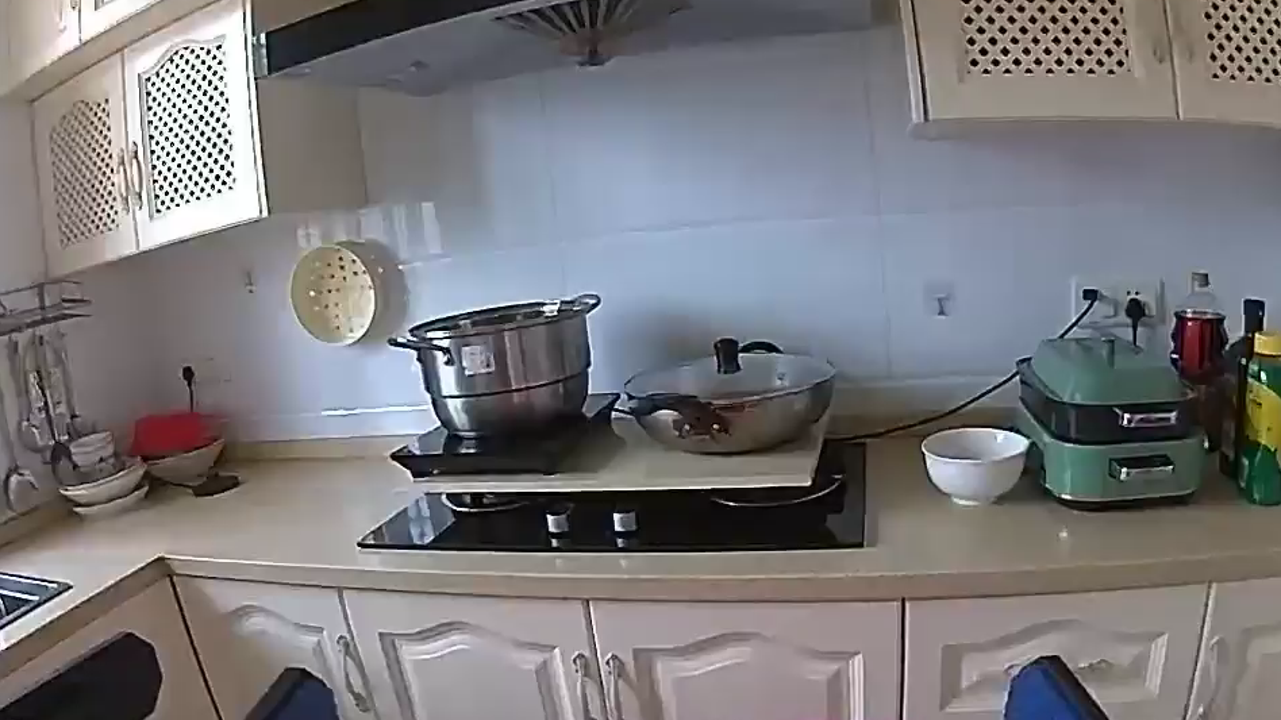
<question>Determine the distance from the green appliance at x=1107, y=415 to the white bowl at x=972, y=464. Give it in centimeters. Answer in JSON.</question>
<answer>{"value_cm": 19.7}</answer>
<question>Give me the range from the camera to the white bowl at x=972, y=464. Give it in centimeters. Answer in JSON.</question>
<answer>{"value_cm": 107.2}</answer>
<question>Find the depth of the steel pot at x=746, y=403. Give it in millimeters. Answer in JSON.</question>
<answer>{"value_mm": 1130}</answer>
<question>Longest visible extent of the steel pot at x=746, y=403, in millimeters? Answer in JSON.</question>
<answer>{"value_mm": 301}</answer>
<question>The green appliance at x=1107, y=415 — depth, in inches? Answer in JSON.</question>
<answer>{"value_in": 38.6}</answer>
